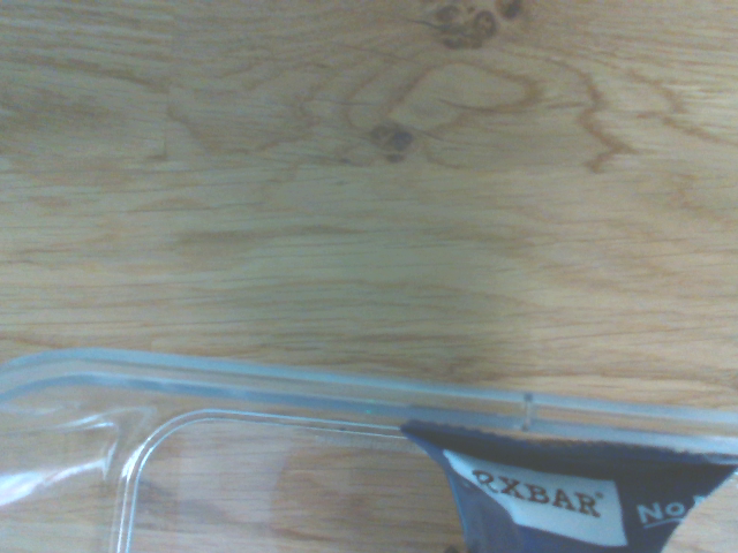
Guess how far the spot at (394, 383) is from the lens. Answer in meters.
approximately 0.193m
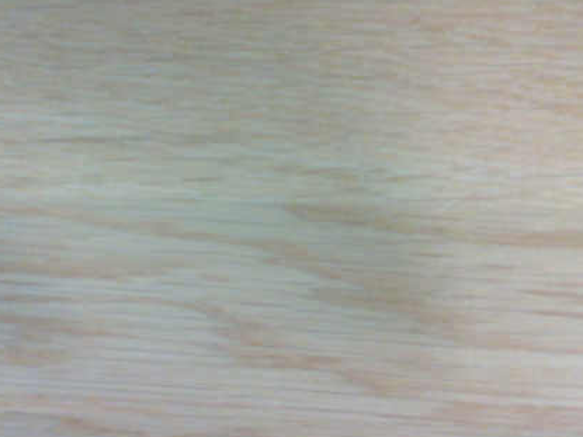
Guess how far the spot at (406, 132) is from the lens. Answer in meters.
approximately 0.208m
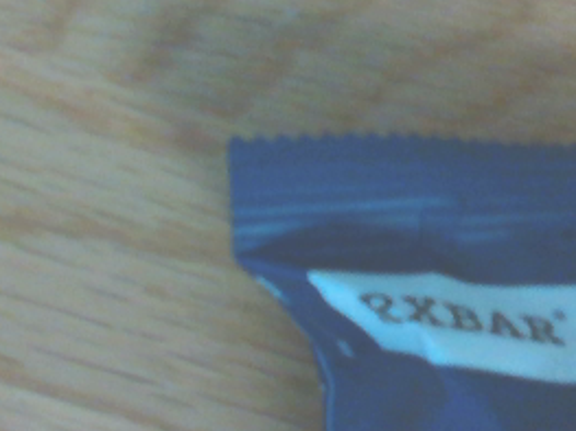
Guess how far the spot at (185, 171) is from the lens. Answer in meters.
approximately 0.163m
